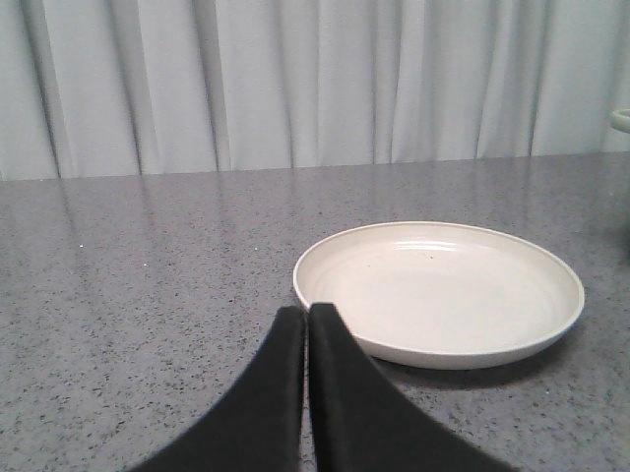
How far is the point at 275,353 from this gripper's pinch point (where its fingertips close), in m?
0.03

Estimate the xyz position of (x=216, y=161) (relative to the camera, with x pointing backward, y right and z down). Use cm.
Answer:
(-78.4, -13.9, -8.8)

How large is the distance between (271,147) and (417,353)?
547 mm

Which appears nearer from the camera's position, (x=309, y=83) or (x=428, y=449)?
(x=428, y=449)

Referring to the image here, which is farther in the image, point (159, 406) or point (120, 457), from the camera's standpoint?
point (159, 406)

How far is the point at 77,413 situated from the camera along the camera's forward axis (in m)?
0.28

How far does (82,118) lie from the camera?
752 millimetres

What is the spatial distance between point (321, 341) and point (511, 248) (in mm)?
344

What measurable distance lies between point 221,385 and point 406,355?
11.0cm

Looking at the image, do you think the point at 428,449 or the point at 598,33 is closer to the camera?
the point at 428,449

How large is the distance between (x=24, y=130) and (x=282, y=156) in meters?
0.40

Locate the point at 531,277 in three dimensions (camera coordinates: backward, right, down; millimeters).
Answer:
(-365, 170, 45)

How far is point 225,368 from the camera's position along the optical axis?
31.0 centimetres

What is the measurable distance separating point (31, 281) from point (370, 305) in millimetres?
307

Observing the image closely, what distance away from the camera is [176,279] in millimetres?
430

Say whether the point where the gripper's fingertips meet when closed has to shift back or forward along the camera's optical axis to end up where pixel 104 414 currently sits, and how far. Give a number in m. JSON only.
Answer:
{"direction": "forward", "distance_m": 0.158}

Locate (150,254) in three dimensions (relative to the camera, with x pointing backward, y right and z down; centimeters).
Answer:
(-48.7, -15.1, 3.7)

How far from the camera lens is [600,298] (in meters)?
0.36

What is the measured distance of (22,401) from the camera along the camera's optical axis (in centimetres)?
29.2

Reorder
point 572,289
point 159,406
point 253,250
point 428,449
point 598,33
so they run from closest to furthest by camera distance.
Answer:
point 428,449 → point 159,406 → point 572,289 → point 253,250 → point 598,33

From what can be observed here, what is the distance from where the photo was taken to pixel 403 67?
2.356 feet

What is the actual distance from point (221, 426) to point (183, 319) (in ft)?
1.02

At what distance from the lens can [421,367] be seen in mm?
278

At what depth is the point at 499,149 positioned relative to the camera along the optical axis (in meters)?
0.77

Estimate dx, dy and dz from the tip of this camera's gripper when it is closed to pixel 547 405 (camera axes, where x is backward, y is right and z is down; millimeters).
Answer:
(-143, 131, 71)

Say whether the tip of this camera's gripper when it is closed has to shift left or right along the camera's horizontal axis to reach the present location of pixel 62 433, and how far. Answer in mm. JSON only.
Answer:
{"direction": "left", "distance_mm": 130}

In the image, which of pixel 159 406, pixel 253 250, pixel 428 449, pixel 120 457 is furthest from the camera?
pixel 253 250
